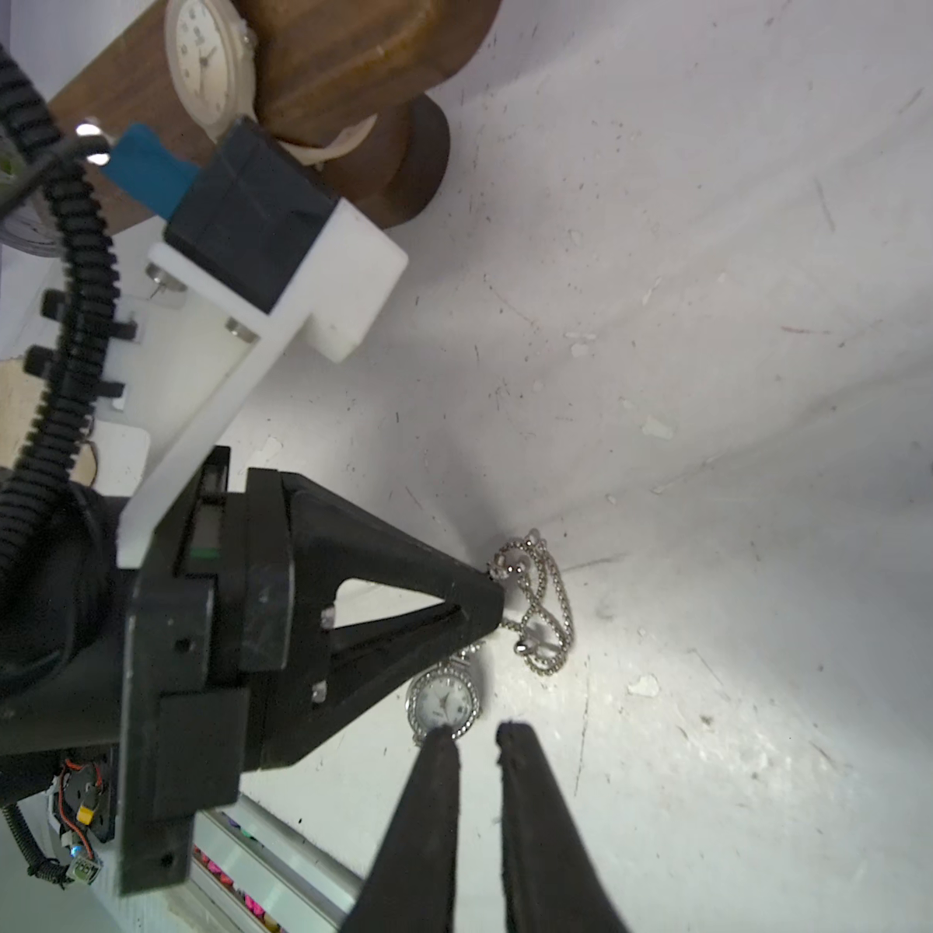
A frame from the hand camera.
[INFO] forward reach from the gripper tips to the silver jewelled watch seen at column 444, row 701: 8 centimeters
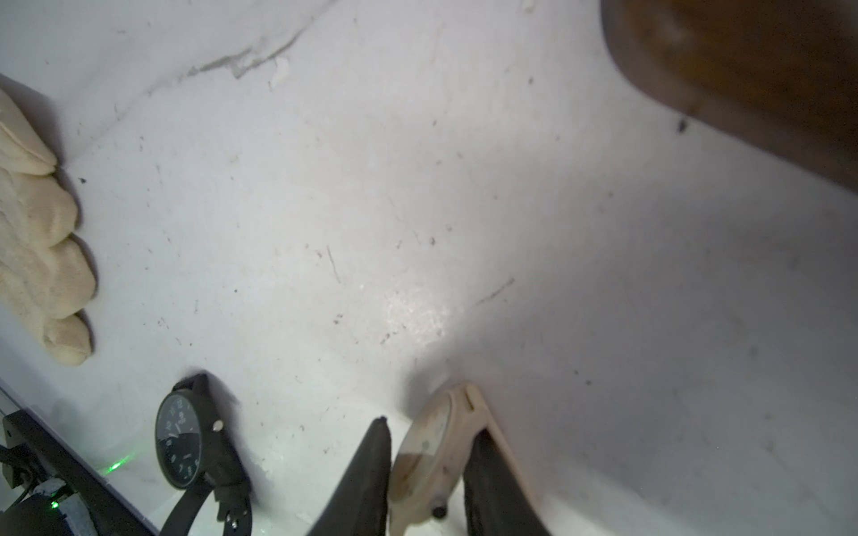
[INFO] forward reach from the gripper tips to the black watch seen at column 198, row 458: 2 centimeters
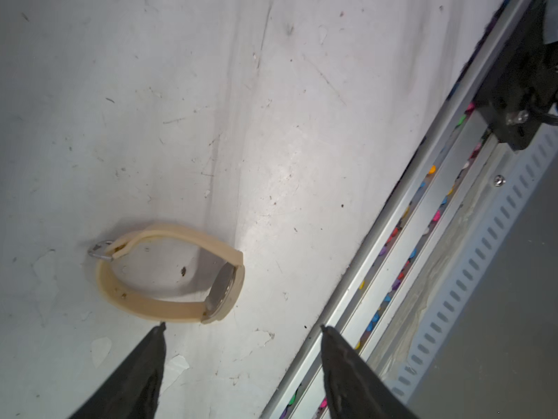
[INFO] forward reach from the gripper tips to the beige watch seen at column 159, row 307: 3 centimeters
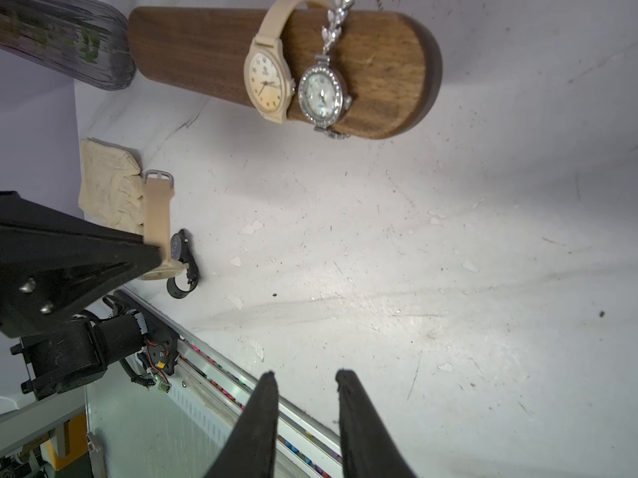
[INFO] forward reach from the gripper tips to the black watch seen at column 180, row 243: 24 centimeters
